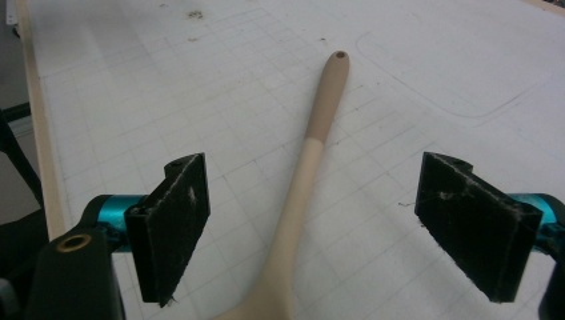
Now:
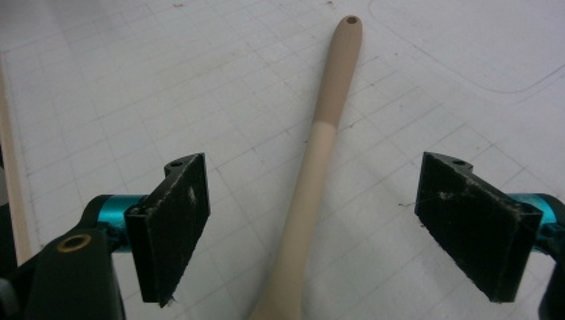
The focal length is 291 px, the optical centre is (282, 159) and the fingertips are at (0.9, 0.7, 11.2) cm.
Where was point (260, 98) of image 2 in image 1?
[261, 118]
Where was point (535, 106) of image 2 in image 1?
[493, 128]
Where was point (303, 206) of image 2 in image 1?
[294, 206]
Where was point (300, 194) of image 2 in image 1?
[292, 197]
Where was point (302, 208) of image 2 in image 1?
[294, 208]
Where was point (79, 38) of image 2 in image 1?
[108, 65]
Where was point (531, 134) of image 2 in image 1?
[488, 151]
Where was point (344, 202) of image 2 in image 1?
[329, 204]
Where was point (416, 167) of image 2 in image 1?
[391, 177]
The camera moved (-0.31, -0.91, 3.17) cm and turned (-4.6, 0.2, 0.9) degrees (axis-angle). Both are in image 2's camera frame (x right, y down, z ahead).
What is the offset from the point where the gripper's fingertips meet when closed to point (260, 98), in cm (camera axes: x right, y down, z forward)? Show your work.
In image 1: (261, 118)
Lens distortion: small
Corrected for the turn = (261, 118) rotated by (4.6, -0.2, -0.9) degrees = (259, 94)
Parallax in y = 94 - 98 = -4 px, too small to triangulate
Estimated depth ≈ 19.5 cm
Right of the camera = (x - centre x) * depth / focal length = (260 - 282) * 19.5 / 291 = -1.5 cm
Down from the camera = (y - centre y) * depth / focal length = (98 - 159) * 19.5 / 291 = -4.1 cm
From the fingertips = (right, down, depth) - fingertips = (-1.5, -4.1, 19.5) - (0.9, 0.7, 11.2) = (-2.4, -4.8, 8.3) cm
Is that point where the fingertips would close? no
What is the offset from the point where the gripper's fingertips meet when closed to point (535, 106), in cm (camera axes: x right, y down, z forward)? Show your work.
In image 1: (493, 128)
Lens distortion: small
Corrected for the turn = (493, 128) rotated by (4.6, -0.2, -0.9) degrees = (493, 101)
Parallax in x = 493 - 535 = -42 px
Pixels from centre = 493 - 282 = 211 px
Depth = (focal length * move right - pixels from centre * move ahead) / parallax = (291 * (-0.31) - 211 * 3.17) / (-42) = (-90.21 - 668.87) / (-42) = -759.08 / (-42) = 18.1 cm
Right of the camera ≈ 15.9 cm
Down from the camera ≈ -3.4 cm
From the fingertips = (right, down, depth) - fingertips = (15.9, -3.4, 18.1) - (0.9, 0.7, 11.2) = (15.0, -4.1, 6.9) cm
Is that point where the fingertips would close? no
